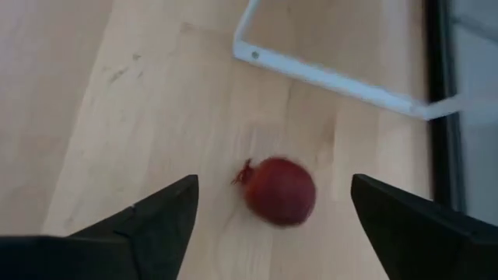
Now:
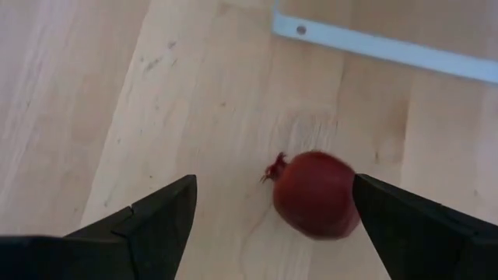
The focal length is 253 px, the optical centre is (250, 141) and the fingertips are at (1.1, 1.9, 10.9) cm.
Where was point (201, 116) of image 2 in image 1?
[170, 127]
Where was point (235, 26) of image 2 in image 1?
[199, 46]
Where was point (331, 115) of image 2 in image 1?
[281, 128]
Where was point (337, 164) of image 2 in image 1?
[297, 166]
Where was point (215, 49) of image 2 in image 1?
[180, 65]
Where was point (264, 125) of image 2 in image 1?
[228, 135]
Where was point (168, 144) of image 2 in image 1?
[137, 155]
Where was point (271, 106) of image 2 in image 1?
[233, 119]
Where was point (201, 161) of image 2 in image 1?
[173, 169]
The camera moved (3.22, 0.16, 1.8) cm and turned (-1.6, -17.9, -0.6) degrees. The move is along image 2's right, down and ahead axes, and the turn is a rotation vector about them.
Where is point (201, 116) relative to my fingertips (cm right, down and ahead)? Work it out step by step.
In image 1: (170, 127)
Lens distortion: small
Corrected for the turn = (170, 127) rotated by (1.6, 17.9, 0.6) degrees = (252, 120)
Disparity in x = 252 - 201 = 51 px
Pixels from centre = 252 - 250 = 2 px
Depth = (focal length · move right - pixels from centre · move ahead) / disparity = (253 · 3.22 - 2 · 1.8) / 51 = (814.66 - 3.6) / 51 = 811.06 / 51 = 15.9 cm
Right of the camera = (x - centre x) · depth / focal length = (201 - 250) · 15.9 / 253 = -3.1 cm
Down from the camera = (y - centre y) · depth / focal length = (116 - 141) · 15.9 / 253 = -1.6 cm
Offset = (right, down, depth) - fingertips = (-3.1, -1.6, 15.9) - (1.1, 1.9, 10.9) = (-4.2, -3.5, 5.0) cm
Between the fingers? no
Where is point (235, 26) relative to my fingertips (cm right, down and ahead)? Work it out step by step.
In image 1: (199, 46)
Lens distortion: small
Corrected for the turn = (199, 46) rotated by (1.6, 17.9, 0.6) degrees = (280, 39)
Disparity in x = 280 - 235 = 45 px
Pixels from centre = 280 - 250 = 30 px
Depth = (focal length · move right - pixels from centre · move ahead) / disparity = (253 · 3.22 - 30 · 1.8) / 45 = (814.66 - 54) / 45 = 760.66 / 45 = 16.9 cm
Right of the camera = (x - centre x) · depth / focal length = (235 - 250) · 16.9 / 253 = -1.0 cm
Down from the camera = (y - centre y) · depth / focal length = (26 - 141) · 16.9 / 253 = -7.7 cm
Offset = (right, down, depth) - fingertips = (-1.0, -7.7, 16.9) - (1.1, 1.9, 10.9) = (-2.1, -9.6, 6.0) cm
Between the fingers? no
